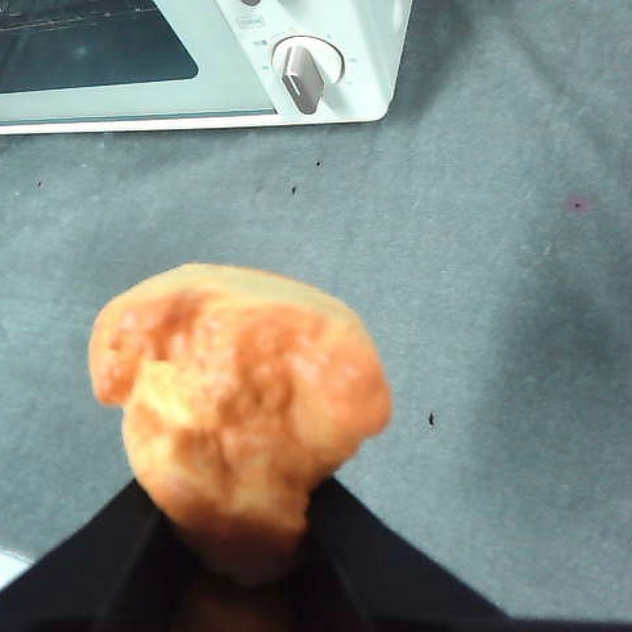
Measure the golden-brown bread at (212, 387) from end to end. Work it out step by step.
Actual span ~ 4.3 cm
Edges: (103, 308), (330, 473)
Apparent span = sqrt((330 - 103)**2 + (473 - 308)**2) = 281 px
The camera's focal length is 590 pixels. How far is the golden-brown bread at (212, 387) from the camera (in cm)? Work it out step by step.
Distance from the camera = focal length * actual span / apparent span = 590 * 4.3 / 281 = 9.0 cm
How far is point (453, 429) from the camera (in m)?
0.291
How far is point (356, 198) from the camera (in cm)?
35.3
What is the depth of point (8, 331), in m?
0.435
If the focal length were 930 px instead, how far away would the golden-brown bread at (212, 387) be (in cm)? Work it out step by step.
Distance from the camera = focal length * actual span / apparent span = 930 * 4.3 / 281 = 14.2 cm
